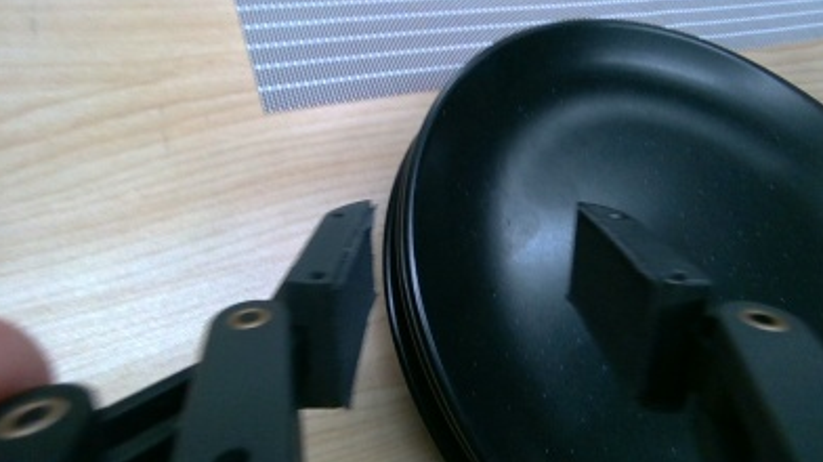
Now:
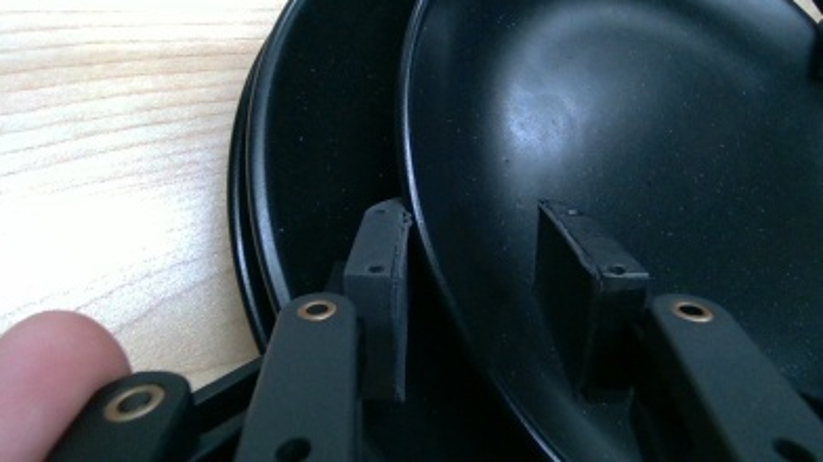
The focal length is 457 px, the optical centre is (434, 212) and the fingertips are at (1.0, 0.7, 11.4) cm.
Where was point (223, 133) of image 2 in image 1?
[376, 217]
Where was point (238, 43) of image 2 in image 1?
[384, 148]
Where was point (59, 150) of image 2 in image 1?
[275, 234]
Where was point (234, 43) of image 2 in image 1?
[381, 148]
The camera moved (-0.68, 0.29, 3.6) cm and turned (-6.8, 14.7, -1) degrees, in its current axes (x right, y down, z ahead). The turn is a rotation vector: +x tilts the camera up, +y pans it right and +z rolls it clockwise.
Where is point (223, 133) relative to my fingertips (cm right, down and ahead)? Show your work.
In image 1: (376, 217)
Lens distortion: small
Corrected for the turn = (376, 217) rotated by (6.8, -14.7, 1) degrees = (249, 159)
Disparity in x = 249 - 223 = 26 px
Pixels from centre = 249 - 434 = -185 px
Depth = (focal length * move right - pixels from centre * move ahead) / disparity = (457 * (-0.68) - (-185) * 3.6) / 26 = (-310.76 - (-666)) / 26 = 355.24 / 26 = 13.7 cm
Right of the camera = (x - centre x) * depth / focal length = (223 - 434) * 13.7 / 457 = -6.3 cm
Down from the camera = (y - centre y) * depth / focal length = (133 - 212) * 13.7 / 457 = -2.4 cm
From the fingertips = (right, down, depth) - fingertips = (-6.3, -2.4, 13.7) - (1.0, 0.7, 11.4) = (-7.3, -3.1, 2.3) cm
Between the fingers? no
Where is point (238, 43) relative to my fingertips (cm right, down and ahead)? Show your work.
In image 1: (384, 148)
Lens distortion: small
Corrected for the turn = (384, 148) rotated by (6.8, -14.7, 1) degrees = (258, 83)
Disparity in y = 83 - 43 = 40 px
Pixels from centre = 83 - 212 = -129 px
Depth = (focal length * move down - pixels from centre * move ahead) / disparity = (457 * 0.29 - (-129) * 3.6) / 40 = (132.53 - (-464.4)) / 40 = 596.93 / 40 = 14.9 cm
Right of the camera = (x - centre x) * depth / focal length = (238 - 434) * 14.9 / 457 = -6.4 cm
Down from the camera = (y - centre y) * depth / focal length = (43 - 212) * 14.9 / 457 = -5.5 cm
From the fingertips = (right, down, depth) - fingertips = (-6.4, -5.5, 14.9) - (1.0, 0.7, 11.4) = (-7.4, -6.2, 3.5) cm
Between the fingers? no
